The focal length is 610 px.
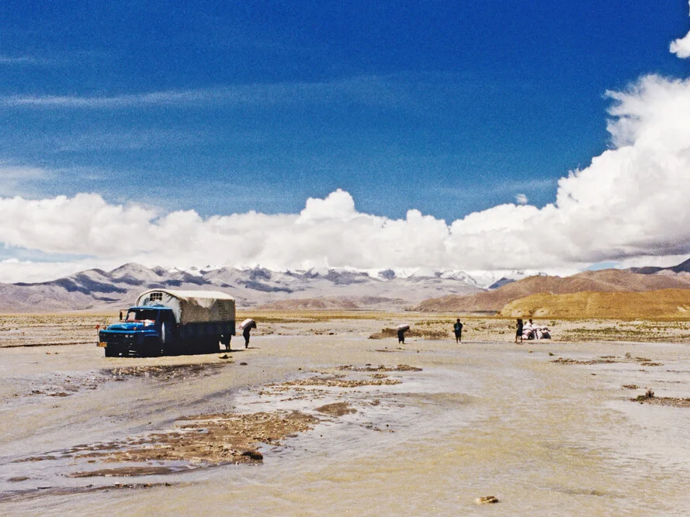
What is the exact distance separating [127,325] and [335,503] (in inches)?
1235

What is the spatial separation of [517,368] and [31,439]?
83.5 ft

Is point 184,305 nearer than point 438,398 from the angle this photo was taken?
No

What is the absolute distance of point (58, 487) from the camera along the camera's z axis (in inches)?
411

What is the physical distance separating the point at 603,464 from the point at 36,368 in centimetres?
2809

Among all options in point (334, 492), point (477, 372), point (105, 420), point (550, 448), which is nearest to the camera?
point (334, 492)

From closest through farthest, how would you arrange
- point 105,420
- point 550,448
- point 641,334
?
point 550,448 < point 105,420 < point 641,334

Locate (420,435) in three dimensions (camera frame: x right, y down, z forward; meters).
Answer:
(1.90, 4.46, 15.44)

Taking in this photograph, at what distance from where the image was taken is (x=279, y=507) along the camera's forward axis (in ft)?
31.6

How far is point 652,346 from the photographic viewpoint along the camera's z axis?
52.0 metres

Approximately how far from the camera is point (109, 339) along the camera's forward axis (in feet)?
124

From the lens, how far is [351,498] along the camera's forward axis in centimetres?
1019

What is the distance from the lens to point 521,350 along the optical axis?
48429 millimetres

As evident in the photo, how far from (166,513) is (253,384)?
54.2ft

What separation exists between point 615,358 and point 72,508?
38116mm

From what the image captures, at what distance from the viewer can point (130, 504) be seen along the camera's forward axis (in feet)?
31.3

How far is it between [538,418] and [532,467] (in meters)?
6.08

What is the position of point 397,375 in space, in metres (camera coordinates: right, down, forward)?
(2.51, 5.66, 29.58)

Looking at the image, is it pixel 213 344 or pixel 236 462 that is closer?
pixel 236 462

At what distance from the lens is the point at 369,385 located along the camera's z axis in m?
25.4

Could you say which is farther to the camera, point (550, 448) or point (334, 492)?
point (550, 448)

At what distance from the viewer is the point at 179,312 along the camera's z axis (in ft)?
134

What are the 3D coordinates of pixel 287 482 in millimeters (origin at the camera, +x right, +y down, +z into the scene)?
(-1031, 4033, 11040)
